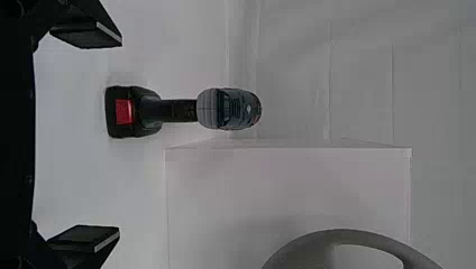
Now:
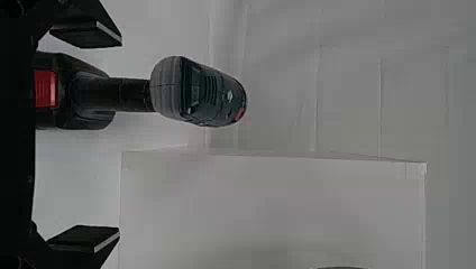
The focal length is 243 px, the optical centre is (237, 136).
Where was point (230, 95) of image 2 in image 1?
[249, 108]
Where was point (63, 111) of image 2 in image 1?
[136, 125]
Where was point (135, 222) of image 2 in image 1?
[179, 202]
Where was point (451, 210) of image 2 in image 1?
[464, 189]
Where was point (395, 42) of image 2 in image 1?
[405, 28]
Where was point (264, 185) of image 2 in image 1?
[278, 171]
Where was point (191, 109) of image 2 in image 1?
[224, 122]
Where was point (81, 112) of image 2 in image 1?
[146, 125]
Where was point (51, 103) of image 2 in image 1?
[129, 121]
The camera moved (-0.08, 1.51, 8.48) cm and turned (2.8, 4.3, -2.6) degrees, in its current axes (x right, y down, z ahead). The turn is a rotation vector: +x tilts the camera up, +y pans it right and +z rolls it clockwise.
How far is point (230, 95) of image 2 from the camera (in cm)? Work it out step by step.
Match in image 1: (249, 108)
Lens distortion: small
With the camera's turn undone = (249, 108) rotated by (-2.8, -4.3, 2.6) degrees = (232, 120)
Parallax in y = 120 - 95 = 25 px
Pixels from centre = 120 - 136 = -16 px
Depth = (focal length * move down - pixels from centre * move ahead) / parallax = (243 * 1.51 - (-16) * 8.48) / 25 = (366.93 - (-135.68)) / 25 = 502.61 / 25 = 20.1 cm
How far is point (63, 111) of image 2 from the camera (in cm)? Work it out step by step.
Match in image 1: (136, 125)
Lens distortion: small
With the camera's turn undone = (136, 125) rotated by (-2.8, -4.3, 2.6) degrees = (114, 132)
Parallax in x = 114 - 63 = 51 px
Pixels from centre = 114 - 237 = -123 px
Depth = (focal length * move right - pixels from centre * move ahead) / parallax = (243 * (-0.08) - (-123) * 8.48) / 51 = (-19.44 - (-1043.04)) / 51 = 1023.6 / 51 = 20.1 cm
